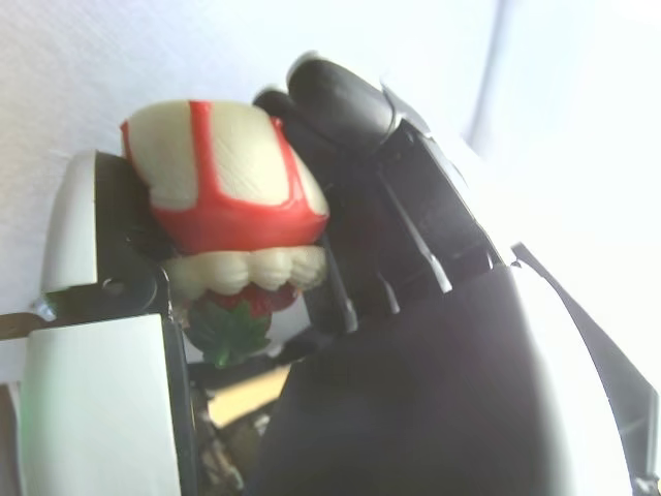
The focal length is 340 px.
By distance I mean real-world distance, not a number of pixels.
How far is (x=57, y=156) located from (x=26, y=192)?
0.032m

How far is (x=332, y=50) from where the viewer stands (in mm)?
232

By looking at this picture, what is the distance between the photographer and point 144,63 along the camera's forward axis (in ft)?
0.565

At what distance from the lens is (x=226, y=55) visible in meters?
0.194

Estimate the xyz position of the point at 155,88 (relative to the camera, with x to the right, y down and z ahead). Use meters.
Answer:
(-0.109, -0.097, 0.186)

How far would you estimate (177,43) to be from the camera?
0.174m

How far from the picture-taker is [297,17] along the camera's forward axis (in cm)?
19.9

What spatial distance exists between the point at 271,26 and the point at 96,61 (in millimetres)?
92

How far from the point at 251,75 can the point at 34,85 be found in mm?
109

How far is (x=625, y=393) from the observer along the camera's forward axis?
1.652 feet

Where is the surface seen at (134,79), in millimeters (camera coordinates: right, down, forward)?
(-114, -97, 176)

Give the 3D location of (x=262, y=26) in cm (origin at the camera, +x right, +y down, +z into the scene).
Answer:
(-5.1, -13.5, 19.2)

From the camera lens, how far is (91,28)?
147 mm

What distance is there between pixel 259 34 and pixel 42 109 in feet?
0.387

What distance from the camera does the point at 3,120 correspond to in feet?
0.514

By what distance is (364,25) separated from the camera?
232mm
